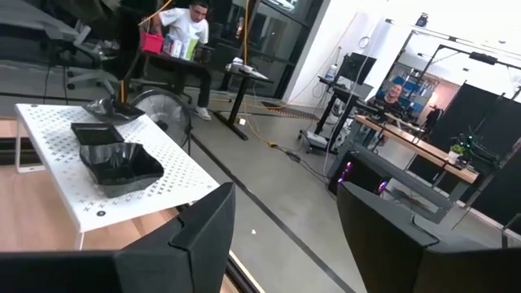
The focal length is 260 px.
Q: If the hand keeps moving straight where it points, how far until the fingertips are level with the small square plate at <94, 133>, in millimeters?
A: Approximately 314 millimeters
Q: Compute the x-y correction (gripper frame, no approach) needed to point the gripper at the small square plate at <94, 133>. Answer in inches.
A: Left by 11.5 inches, then down by 3.0 inches
